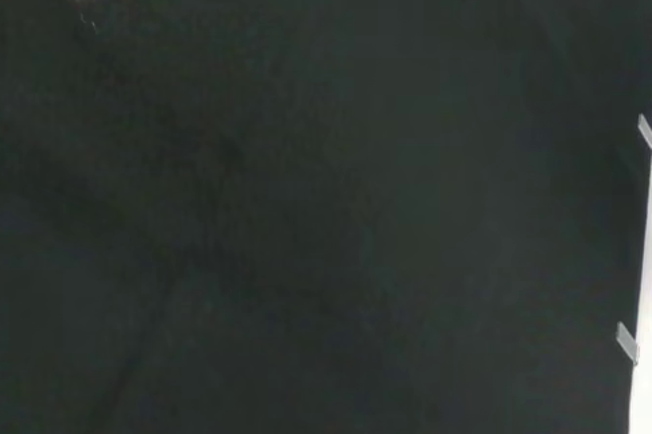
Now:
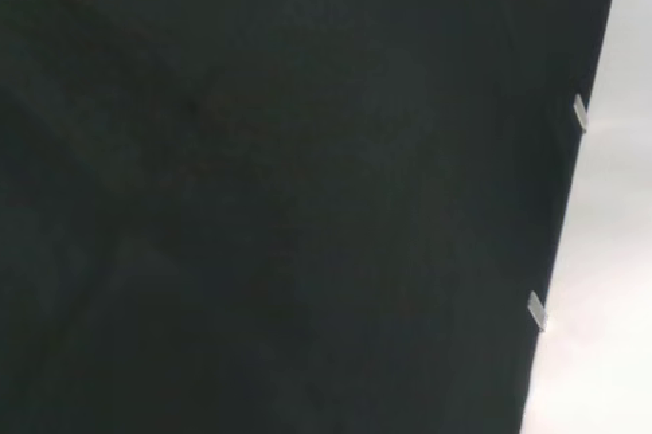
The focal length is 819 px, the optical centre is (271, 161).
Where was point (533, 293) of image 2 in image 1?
[620, 325]
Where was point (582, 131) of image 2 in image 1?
[651, 151]
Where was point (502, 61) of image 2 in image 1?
[553, 86]
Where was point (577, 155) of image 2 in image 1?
[649, 177]
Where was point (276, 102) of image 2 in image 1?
[318, 143]
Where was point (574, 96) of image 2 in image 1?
[638, 116]
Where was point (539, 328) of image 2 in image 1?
[632, 362]
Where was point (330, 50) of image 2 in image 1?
[369, 88]
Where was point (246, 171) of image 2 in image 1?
[295, 214]
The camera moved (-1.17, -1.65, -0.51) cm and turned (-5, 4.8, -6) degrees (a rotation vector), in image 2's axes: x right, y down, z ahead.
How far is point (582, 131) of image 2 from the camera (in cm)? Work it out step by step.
In image 1: (651, 151)
Lens distortion: small
Corrected for the turn = (651, 151) rotated by (5, -4.8, 6) degrees = (574, 116)
Disparity in y = 116 - 131 = -15 px
Pixels from centre = 116 - 161 = -45 px
Depth = (focal length × move down - pixels from centre × move ahead) / disparity = (819 × (-1.65) - (-45) × (-0.51)) / (-15) = (-1351.35 - 22.95) / (-15) = -1374.3 / (-15) = 91.6 cm
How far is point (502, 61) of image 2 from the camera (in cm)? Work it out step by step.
In image 1: (553, 86)
Lens distortion: small
Corrected for the turn = (553, 86) rotated by (5, -4.8, 6) degrees = (491, 42)
Disparity in y = 42 - 61 = -19 px
Pixels from centre = 42 - 161 = -119 px
Depth = (focal length × move down - pixels from centre × move ahead) / disparity = (819 × (-1.65) - (-119) × (-0.51)) / (-19) = (-1351.35 - 60.69) / (-19) = -1412.04 / (-19) = 74.3 cm
